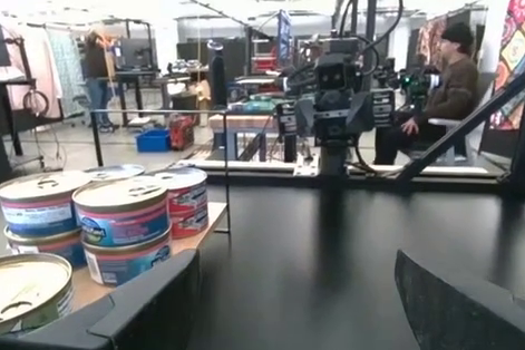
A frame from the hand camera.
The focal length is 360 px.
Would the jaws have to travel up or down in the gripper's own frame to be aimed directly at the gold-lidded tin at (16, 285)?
down
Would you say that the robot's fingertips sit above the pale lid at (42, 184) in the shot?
no
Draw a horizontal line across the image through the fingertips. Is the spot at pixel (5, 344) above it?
no
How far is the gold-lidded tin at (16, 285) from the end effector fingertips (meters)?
~0.219 meters
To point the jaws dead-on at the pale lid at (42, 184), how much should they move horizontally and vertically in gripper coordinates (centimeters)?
left 24.4 centimeters and down 5.1 centimeters
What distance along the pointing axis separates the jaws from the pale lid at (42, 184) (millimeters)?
~254 millimeters
